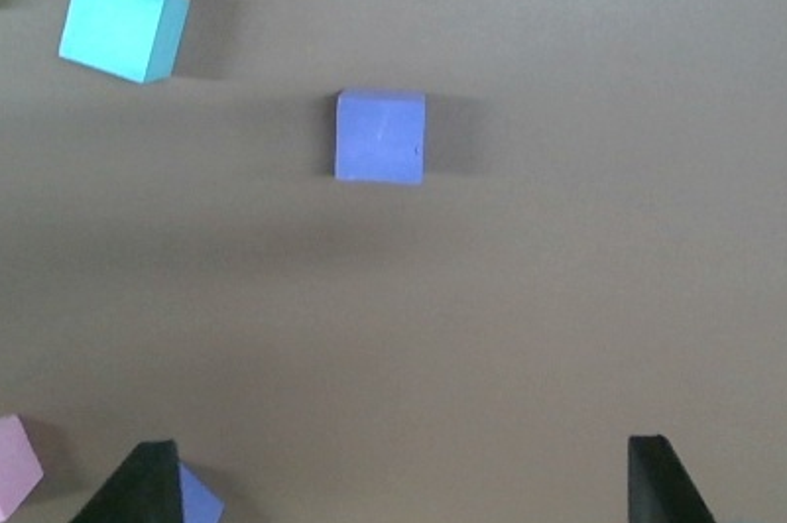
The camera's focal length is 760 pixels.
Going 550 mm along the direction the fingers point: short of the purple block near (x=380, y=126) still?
no
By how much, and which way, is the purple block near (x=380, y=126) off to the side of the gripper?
Approximately 38 mm to the left.
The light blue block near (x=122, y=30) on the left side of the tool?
yes
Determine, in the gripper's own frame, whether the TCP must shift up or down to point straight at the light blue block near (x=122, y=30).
Shift up.
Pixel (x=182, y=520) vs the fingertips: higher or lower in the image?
Pixel (x=182, y=520) is lower in the image.
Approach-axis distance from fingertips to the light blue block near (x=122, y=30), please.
I'd say 358 mm.
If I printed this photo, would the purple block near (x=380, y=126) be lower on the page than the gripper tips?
No.
